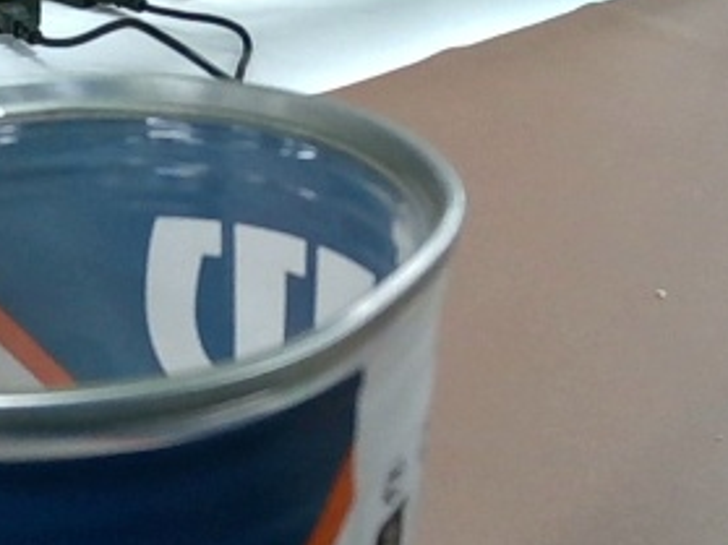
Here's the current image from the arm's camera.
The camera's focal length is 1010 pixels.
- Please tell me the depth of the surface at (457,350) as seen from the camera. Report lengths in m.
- Its depth is about 0.458 m.
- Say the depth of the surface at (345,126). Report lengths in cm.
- That's 11.9 cm.
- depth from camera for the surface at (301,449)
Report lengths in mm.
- The depth is 80 mm.
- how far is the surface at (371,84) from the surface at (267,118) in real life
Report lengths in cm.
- That's roughly 59.3 cm.
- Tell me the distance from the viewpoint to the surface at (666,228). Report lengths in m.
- 0.590 m from the camera.
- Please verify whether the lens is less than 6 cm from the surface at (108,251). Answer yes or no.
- no
